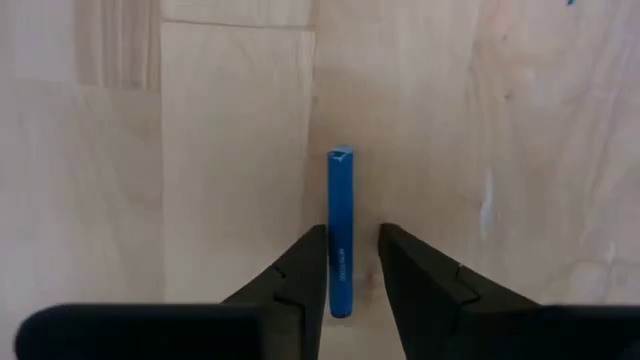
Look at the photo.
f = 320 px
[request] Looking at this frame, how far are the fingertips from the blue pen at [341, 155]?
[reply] 0.029 meters.
